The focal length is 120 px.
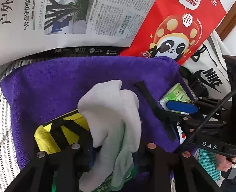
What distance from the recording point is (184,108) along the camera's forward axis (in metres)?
0.179

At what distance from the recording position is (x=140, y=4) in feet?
0.447

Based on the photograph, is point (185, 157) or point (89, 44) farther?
point (89, 44)

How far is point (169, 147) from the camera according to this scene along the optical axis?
7.18 inches

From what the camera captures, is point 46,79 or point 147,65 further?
point 147,65

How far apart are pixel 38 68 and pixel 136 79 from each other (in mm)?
173

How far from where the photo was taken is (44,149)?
0.281 feet

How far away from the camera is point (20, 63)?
148 mm

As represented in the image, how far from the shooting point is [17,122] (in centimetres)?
8.5

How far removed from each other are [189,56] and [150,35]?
19.3 centimetres

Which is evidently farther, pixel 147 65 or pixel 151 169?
pixel 147 65

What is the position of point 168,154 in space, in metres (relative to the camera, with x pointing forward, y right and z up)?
(0.073, 0.038, -0.043)

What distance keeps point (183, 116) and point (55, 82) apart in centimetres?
18.2

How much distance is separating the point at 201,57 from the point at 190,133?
0.302 meters

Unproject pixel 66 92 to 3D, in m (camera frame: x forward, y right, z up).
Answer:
(0.151, -0.071, 0.005)

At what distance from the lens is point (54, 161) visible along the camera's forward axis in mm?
66

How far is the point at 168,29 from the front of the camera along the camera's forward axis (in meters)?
0.192
